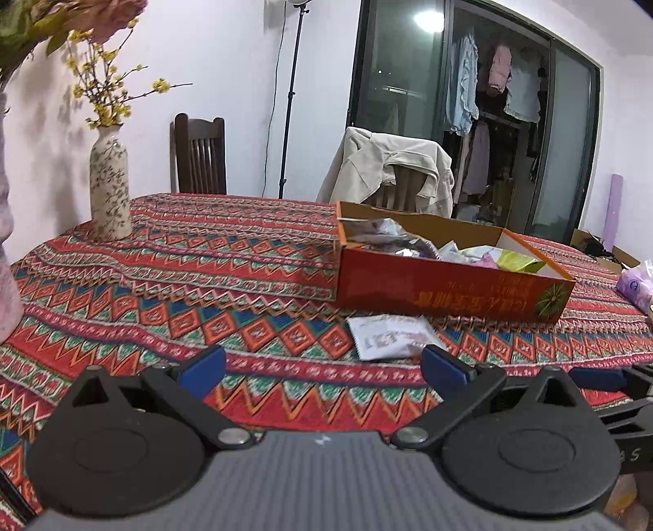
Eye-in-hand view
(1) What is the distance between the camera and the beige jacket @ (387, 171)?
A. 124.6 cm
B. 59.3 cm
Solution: A
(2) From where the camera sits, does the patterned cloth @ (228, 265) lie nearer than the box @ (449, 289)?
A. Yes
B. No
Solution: B
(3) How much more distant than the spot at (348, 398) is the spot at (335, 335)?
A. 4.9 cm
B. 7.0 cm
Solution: B
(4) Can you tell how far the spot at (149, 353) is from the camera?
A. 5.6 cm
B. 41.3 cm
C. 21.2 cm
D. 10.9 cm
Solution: C
